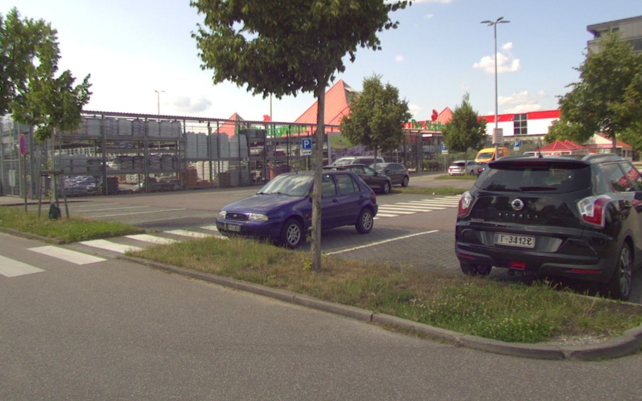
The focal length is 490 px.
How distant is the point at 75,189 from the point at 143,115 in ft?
25.1

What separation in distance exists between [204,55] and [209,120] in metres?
27.9

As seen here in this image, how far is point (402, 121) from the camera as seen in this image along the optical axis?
25.7 meters

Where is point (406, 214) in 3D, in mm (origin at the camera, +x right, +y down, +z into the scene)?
(2563, 392, 15229)

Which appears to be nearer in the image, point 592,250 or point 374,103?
point 592,250

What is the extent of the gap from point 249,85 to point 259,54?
1010 millimetres

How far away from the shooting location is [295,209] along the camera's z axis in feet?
29.7

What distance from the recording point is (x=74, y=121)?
1153 cm

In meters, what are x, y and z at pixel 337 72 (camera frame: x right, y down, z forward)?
(0.22, -1.65, 6.43)

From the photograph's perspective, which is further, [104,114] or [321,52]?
[104,114]

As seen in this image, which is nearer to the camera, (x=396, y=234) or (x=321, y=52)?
(x=321, y=52)

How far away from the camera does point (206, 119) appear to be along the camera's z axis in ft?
108

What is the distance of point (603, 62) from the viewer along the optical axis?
60.9 ft

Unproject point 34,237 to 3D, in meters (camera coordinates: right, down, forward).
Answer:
(-6.25, 0.80, 10.39)

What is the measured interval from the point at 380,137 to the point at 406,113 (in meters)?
2.12

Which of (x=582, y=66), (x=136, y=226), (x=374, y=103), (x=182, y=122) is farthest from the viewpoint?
(x=182, y=122)

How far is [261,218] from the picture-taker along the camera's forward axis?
8.70 m

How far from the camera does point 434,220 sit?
13527 millimetres

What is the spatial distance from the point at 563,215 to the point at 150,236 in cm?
833

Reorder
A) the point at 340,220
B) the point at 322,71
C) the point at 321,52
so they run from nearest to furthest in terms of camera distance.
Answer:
1. the point at 321,52
2. the point at 322,71
3. the point at 340,220

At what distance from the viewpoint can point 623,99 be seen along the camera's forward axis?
19.1 m

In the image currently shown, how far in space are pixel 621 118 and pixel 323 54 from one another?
16.3 meters

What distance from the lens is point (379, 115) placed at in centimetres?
2432
